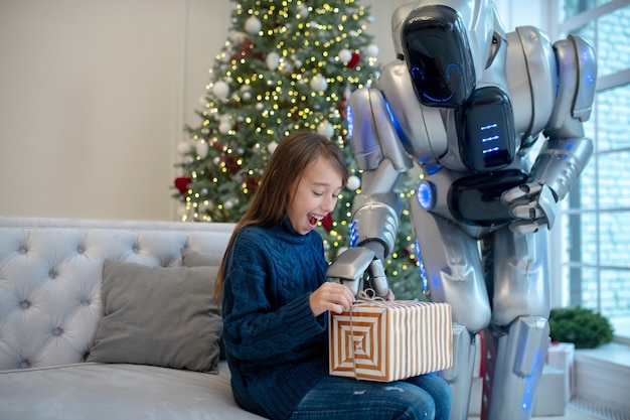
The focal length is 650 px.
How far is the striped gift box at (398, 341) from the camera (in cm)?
132.9
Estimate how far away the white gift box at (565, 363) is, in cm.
321.5
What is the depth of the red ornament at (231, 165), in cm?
423.0
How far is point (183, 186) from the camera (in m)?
4.33
